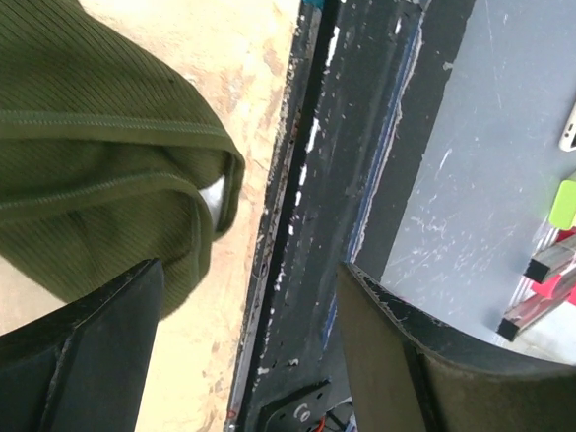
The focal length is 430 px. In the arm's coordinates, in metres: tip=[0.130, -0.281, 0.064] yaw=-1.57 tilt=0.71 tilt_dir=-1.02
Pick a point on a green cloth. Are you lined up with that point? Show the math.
Green cloth: pixel (32, 137)
Going straight down, the gripper lands at: (205, 229)
Offset right in the picture ~ -0.052 m
Offset up in the picture ~ 0.049 m
Picture right, in the arm's axes = (cos(yaw), sin(yaw)) = (cos(-1.57), sin(-1.57)) = (0.001, -1.000)
Picture up, in the arm's axes = (-sin(yaw), cos(yaw)) = (1.000, 0.001)
Move = offset right * picture right + offset up * picture up = -0.052 * (0.001, -1.000) + 0.049 * (1.000, 0.001) = (0.049, 0.052) m
Target = tip + move = (0.130, -0.281) + (0.049, 0.052) = (0.179, -0.229) m
Length of the move = sqrt(0.049**2 + 0.052**2) = 0.071 m
Lined up (within 0.02 m)? 0.071 >= 0.02, so no
